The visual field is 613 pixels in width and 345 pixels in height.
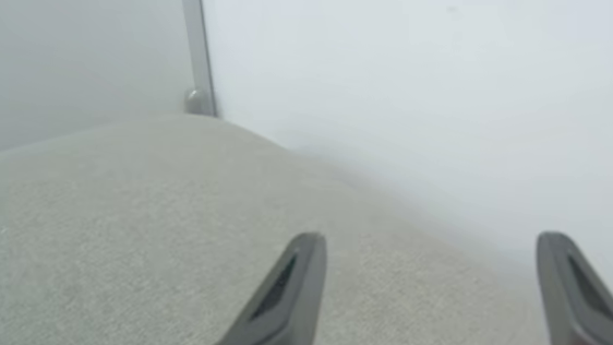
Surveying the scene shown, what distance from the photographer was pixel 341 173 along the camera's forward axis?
83.2cm

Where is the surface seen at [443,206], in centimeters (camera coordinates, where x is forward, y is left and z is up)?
(67.6, -17.5, -4.3)

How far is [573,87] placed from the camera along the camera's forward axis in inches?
19.26

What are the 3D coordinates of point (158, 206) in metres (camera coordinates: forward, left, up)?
(0.516, 0.129, -0.032)

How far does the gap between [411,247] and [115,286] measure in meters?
0.237

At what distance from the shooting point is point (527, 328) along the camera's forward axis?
0.374 m

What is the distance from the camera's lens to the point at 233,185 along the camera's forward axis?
560mm

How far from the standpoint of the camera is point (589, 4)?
45.9 cm

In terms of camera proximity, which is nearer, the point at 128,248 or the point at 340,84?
the point at 128,248

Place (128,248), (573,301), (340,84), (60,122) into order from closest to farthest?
1. (573,301)
2. (128,248)
3. (340,84)
4. (60,122)

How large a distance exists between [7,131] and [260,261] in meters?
0.655

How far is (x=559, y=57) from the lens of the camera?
19.46 inches

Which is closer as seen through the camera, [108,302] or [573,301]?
[573,301]

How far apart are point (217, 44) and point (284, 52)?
0.666 ft

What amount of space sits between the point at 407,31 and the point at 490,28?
12.2 centimetres

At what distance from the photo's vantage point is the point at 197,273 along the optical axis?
0.426 m

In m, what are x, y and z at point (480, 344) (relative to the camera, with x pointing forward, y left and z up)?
(0.356, -0.121, -0.121)

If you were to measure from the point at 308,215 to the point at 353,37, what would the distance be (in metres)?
0.311

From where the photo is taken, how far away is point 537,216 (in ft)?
1.831

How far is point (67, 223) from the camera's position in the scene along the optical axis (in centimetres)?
49.4

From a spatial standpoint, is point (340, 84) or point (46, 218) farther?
point (340, 84)

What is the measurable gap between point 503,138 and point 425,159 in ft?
0.421

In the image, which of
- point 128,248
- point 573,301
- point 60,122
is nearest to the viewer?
point 573,301
